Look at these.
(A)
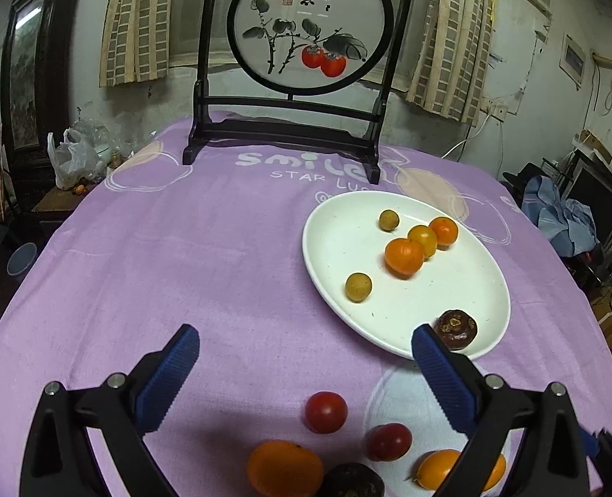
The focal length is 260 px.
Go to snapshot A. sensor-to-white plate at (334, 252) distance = 12 inches.
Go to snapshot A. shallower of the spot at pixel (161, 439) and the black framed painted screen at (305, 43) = The spot at pixel (161, 439).
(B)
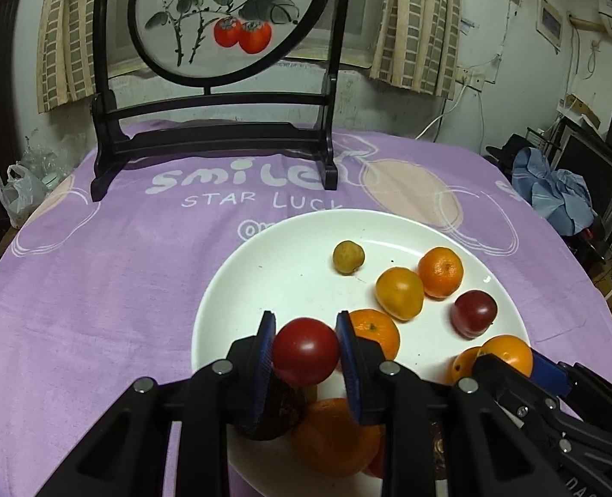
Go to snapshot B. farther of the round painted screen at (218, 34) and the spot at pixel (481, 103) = The spot at pixel (481, 103).
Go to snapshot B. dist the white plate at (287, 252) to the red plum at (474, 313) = 6 inches.
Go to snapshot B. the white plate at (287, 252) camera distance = 9 inches.
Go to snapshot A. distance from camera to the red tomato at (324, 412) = 6 inches.
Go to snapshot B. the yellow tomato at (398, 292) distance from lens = 7 inches.
